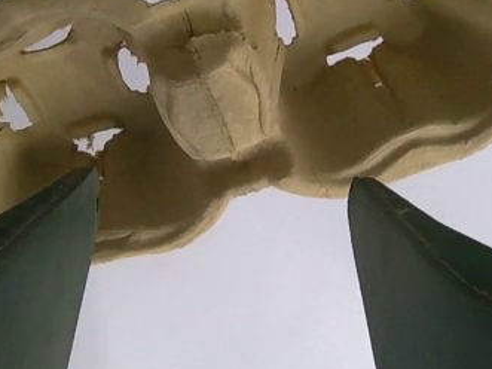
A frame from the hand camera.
sideways offset of the tan pulp cup carrier at x=244, y=110 from fingertips = 0.7 cm to the right.
the tan pulp cup carrier at x=244, y=110 forward distance from tips along the tool axis = 2.3 cm.
